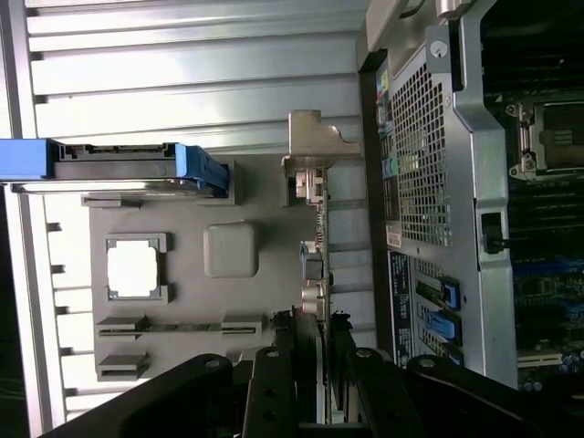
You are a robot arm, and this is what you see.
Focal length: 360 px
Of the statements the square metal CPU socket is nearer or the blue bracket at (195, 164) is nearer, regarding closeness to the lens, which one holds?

The blue bracket is nearer

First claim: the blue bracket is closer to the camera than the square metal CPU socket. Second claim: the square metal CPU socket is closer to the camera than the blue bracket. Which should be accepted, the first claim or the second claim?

The first claim

